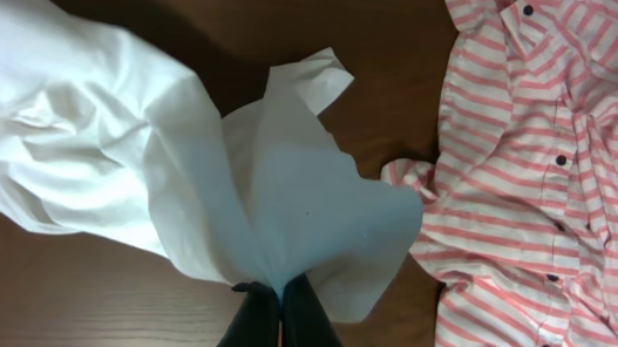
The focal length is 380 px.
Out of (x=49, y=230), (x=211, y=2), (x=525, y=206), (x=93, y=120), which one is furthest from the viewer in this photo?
(x=525, y=206)

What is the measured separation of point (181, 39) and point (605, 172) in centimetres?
51.6

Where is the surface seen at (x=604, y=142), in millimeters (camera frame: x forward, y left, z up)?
(460, -340, 36)

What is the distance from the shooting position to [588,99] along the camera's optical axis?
1.448ft

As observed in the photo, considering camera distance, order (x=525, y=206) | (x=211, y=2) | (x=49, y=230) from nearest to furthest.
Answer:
(x=49, y=230), (x=211, y=2), (x=525, y=206)

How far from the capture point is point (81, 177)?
0.354 m

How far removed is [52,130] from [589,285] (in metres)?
0.591

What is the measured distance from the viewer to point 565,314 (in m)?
0.452

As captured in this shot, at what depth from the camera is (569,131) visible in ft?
1.536

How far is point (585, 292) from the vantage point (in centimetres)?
46.0

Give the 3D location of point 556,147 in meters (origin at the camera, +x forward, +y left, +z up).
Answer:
(0.464, -0.289, 0.032)

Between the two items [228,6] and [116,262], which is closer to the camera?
[116,262]

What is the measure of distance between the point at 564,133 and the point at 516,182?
0.082 metres

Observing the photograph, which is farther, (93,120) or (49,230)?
(49,230)

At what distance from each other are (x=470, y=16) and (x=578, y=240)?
0.942ft

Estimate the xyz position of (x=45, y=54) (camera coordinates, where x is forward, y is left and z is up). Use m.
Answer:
(0.327, 0.243, 0.109)

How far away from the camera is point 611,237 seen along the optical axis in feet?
1.541

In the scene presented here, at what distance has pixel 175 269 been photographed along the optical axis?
0.410 meters

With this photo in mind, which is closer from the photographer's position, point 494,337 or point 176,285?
point 176,285

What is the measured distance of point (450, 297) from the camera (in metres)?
0.439

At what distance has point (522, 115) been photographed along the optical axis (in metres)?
0.466

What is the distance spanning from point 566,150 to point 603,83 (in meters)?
0.081

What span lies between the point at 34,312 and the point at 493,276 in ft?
1.625
